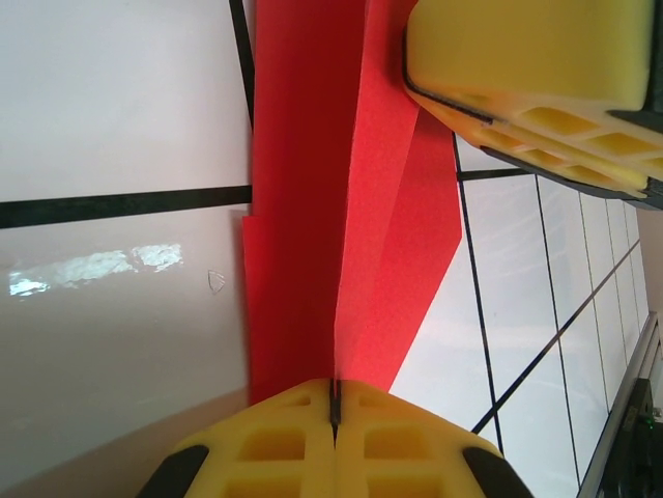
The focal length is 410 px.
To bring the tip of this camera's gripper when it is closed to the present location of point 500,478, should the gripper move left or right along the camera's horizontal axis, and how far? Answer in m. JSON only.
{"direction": "right", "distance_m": 0.022}

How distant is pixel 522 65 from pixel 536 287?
0.187 meters

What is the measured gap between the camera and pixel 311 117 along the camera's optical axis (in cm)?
8.3

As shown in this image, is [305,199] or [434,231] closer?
[305,199]

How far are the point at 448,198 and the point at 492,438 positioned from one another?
10.3cm

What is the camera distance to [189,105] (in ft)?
0.275

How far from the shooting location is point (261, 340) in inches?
3.43

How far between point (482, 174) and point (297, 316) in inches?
5.31

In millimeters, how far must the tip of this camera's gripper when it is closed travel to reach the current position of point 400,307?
41

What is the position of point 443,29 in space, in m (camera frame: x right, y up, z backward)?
(0.020, 0.040, -0.073)

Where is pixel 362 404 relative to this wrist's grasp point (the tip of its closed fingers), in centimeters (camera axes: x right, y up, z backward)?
(0.5, 0.5, 1.4)

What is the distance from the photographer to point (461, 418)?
153 millimetres

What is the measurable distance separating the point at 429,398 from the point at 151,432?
0.095 metres

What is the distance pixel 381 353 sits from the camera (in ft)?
0.385

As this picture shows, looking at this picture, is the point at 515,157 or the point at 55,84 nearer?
the point at 55,84

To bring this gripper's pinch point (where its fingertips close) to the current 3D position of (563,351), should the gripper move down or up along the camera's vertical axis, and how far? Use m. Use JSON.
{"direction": "down", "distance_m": 0.027}

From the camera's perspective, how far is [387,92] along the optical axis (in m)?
0.083

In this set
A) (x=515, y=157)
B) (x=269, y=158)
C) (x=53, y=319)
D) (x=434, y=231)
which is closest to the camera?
(x=53, y=319)

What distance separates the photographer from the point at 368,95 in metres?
0.079

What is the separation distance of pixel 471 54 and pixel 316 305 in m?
0.053

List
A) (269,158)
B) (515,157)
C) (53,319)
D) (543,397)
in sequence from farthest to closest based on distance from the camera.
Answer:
(543,397)
(515,157)
(269,158)
(53,319)

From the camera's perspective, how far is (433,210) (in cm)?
14.2

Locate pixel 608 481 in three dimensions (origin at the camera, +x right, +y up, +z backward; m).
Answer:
(0.200, -0.165, -0.291)

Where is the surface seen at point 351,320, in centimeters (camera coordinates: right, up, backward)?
(0.4, -1.4, -8.4)

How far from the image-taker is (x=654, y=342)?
0.539 meters

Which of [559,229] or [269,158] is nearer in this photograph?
[269,158]
